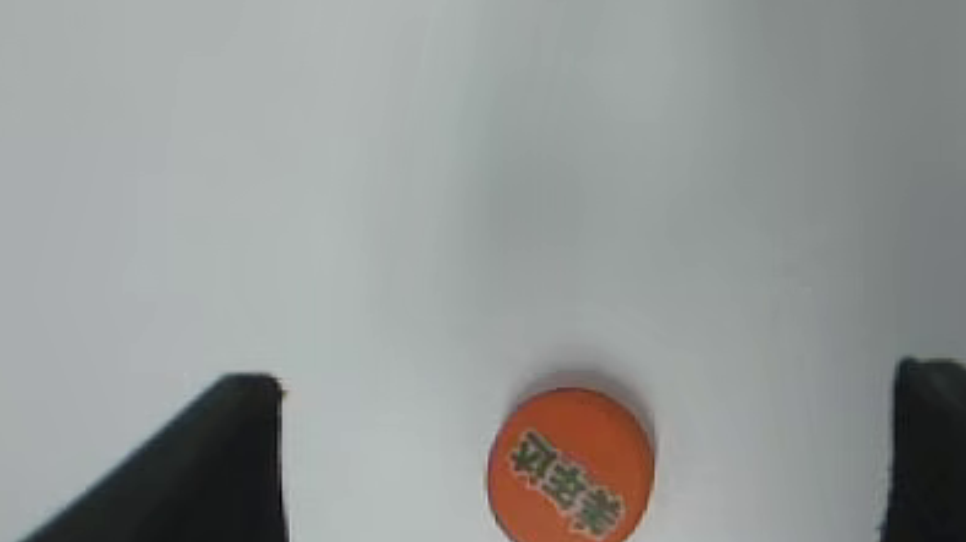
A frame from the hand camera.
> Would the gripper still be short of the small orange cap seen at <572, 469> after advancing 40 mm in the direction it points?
yep
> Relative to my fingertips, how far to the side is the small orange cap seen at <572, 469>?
left 2 mm
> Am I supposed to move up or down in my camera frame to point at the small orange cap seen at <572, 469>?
down
